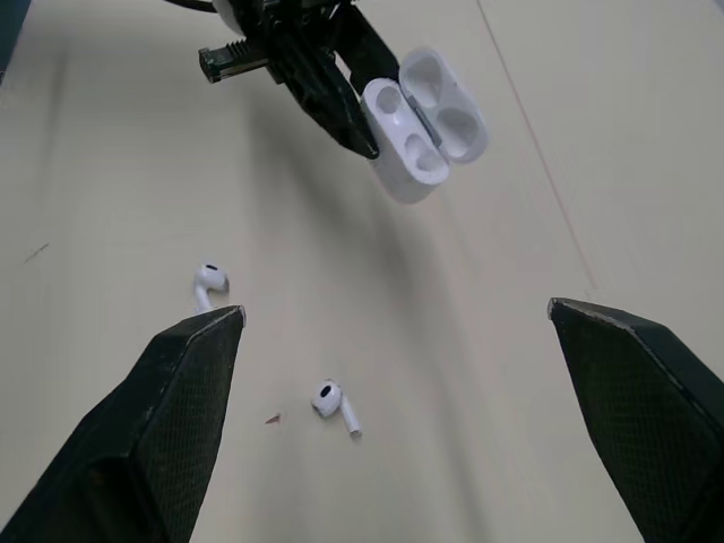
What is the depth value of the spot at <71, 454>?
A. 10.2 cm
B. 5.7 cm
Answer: B. 5.7 cm
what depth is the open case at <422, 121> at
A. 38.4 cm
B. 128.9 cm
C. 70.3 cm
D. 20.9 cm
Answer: D. 20.9 cm
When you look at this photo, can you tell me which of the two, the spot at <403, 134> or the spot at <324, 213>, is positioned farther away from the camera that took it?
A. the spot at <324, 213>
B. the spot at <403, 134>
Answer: A. the spot at <324, 213>
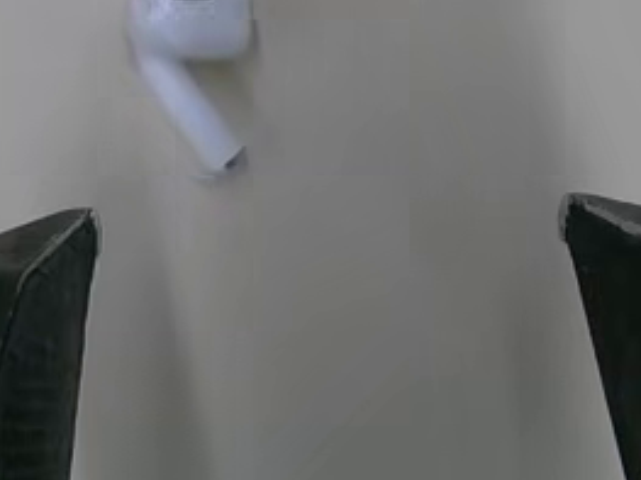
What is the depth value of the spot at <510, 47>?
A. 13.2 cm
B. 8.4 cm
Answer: A. 13.2 cm
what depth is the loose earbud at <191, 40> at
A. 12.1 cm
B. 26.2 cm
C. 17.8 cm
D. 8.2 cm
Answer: A. 12.1 cm
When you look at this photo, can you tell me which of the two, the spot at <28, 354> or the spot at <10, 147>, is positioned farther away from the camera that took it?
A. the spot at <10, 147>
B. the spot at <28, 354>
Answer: A. the spot at <10, 147>
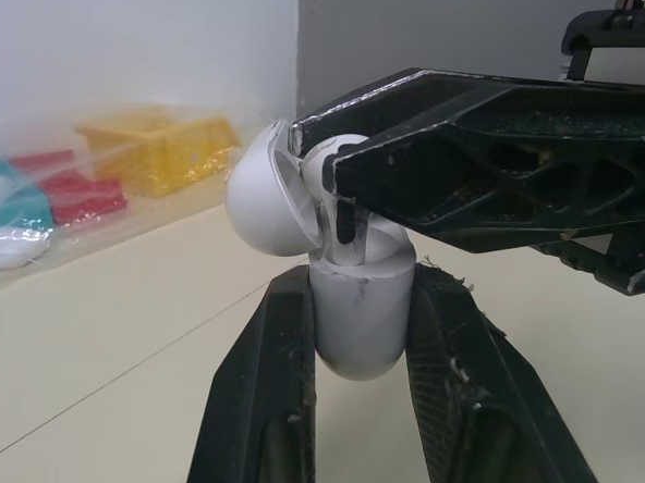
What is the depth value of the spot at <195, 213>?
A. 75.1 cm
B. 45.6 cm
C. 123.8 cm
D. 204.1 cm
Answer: B. 45.6 cm
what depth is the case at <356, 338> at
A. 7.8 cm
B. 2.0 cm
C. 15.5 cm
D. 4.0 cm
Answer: A. 7.8 cm
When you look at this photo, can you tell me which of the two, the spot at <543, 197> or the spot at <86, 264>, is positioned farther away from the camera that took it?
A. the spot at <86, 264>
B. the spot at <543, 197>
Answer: A. the spot at <86, 264>
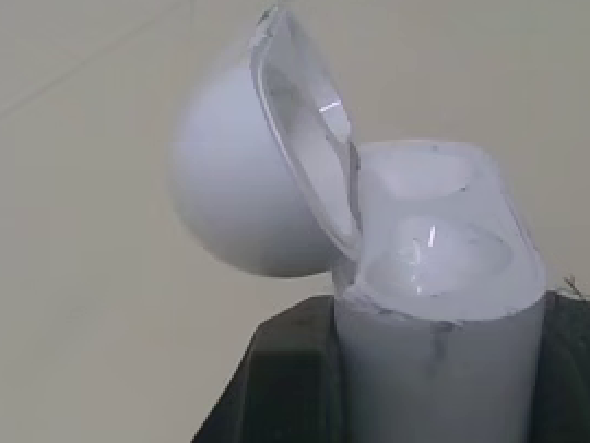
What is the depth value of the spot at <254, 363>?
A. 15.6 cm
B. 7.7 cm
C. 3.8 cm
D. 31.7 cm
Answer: B. 7.7 cm
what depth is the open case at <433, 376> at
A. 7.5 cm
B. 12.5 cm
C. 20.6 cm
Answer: A. 7.5 cm
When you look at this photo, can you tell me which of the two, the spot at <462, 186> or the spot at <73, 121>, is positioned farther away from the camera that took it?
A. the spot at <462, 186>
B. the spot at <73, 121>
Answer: B. the spot at <73, 121>
